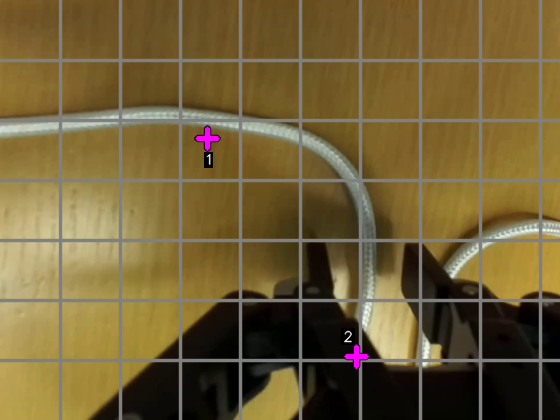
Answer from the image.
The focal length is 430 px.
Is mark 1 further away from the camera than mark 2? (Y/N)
Y

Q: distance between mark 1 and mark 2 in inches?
3.8

